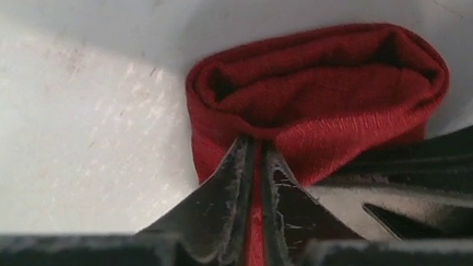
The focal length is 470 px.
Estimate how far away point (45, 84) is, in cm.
13.0
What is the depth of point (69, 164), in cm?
15.2
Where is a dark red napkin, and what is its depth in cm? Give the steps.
Position in the image: (334, 90)
Opposite edges: (192, 131), (448, 79)
Apparent size = sqrt((448 - 192)^2 + (131 - 79)^2) = 261 px
Physical size ≈ 8.6 cm
Depth = focal length * physical size / apparent size = 470 * 8.6 / 261 = 15.5 cm
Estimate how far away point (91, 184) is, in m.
0.162
